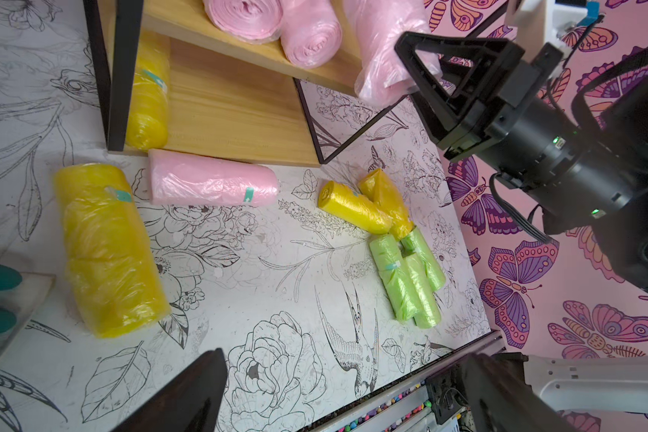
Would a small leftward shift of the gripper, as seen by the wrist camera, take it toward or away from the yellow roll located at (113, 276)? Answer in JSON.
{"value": "toward"}
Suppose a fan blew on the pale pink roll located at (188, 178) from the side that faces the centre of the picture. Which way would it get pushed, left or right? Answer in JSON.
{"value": "left"}
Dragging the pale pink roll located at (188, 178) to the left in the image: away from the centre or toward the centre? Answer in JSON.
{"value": "away from the centre"}
